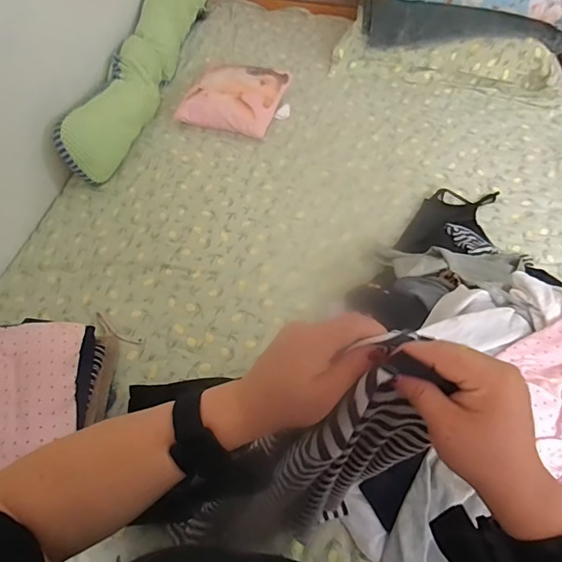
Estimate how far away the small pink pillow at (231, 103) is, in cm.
138.4
